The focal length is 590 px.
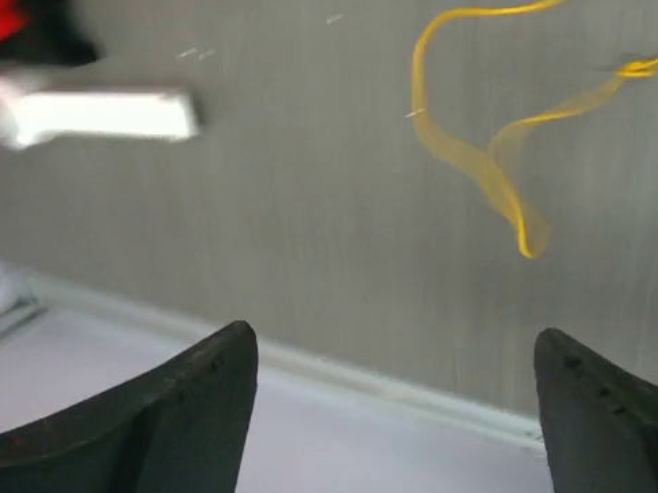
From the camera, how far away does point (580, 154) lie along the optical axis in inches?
11.95

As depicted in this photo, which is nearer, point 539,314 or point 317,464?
point 539,314

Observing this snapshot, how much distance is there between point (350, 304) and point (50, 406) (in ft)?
1.210

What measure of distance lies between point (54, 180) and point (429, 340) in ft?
1.208

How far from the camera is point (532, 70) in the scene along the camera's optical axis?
11.66 inches

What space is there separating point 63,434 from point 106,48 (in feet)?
1.373

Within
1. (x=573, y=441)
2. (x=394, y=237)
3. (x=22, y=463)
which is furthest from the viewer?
(x=394, y=237)

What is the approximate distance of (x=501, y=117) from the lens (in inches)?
12.47

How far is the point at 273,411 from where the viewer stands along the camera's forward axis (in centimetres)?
57.8

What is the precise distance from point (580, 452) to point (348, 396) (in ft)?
1.478

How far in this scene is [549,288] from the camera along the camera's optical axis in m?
0.355

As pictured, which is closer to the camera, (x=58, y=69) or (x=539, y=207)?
(x=539, y=207)

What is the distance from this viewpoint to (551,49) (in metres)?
0.286

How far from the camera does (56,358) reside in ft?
2.282

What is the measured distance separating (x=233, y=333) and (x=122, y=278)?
1.605 ft

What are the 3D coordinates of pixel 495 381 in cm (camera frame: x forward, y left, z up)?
(41.5, -12.1, -9.8)

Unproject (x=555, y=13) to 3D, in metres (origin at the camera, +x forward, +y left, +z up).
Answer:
(0.277, -0.110, 0.113)

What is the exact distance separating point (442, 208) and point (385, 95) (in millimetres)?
77

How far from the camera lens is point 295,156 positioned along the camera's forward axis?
0.406m

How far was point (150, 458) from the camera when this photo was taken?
90 mm

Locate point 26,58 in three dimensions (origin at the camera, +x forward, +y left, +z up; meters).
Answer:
(0.469, 0.220, 0.139)

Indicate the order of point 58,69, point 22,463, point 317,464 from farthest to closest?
point 317,464 > point 58,69 > point 22,463

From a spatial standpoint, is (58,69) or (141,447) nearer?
(141,447)
